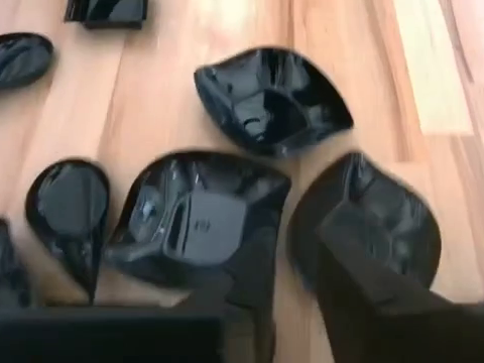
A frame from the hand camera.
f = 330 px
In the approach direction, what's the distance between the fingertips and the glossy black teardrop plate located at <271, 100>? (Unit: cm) about 13 centimetres
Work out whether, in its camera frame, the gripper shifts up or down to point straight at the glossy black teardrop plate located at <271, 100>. up
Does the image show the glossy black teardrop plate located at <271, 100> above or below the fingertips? above
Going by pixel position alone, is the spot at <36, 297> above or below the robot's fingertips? below
